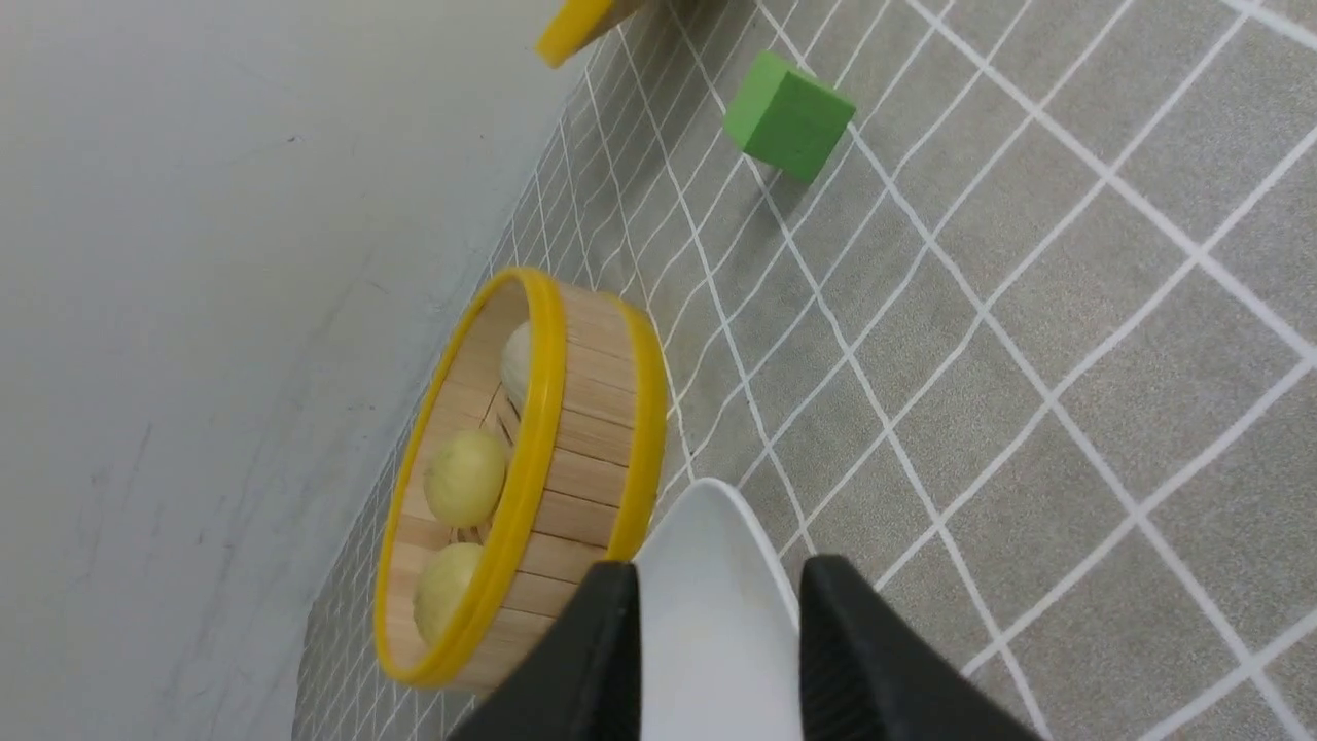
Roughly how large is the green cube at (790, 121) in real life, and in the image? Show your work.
True size: about 4.7 cm
Edges: (738, 90), (833, 147)
Size in pixels = sqrt((833 - 738)^2 + (147 - 90)^2) = 111 px
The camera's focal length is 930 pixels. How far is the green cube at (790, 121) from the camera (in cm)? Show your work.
Distance = focal length * true size / size in pixels = 930 * 4.7 / 111 = 39.4 cm
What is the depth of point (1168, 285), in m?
0.229
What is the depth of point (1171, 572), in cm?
20.6
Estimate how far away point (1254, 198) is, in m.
0.216
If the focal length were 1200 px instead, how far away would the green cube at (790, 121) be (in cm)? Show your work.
Distance = focal length * true size / size in pixels = 1200 * 4.7 / 111 = 50.8 cm
